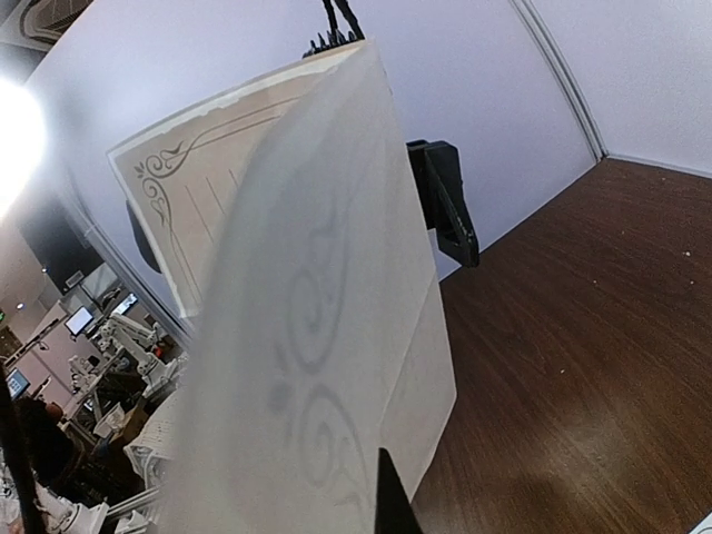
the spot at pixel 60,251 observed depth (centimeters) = 69.2
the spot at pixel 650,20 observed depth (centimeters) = 37.1
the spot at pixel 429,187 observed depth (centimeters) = 22.1
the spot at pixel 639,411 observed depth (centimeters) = 28.1
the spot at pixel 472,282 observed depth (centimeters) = 66.0
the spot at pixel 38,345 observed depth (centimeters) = 284.4
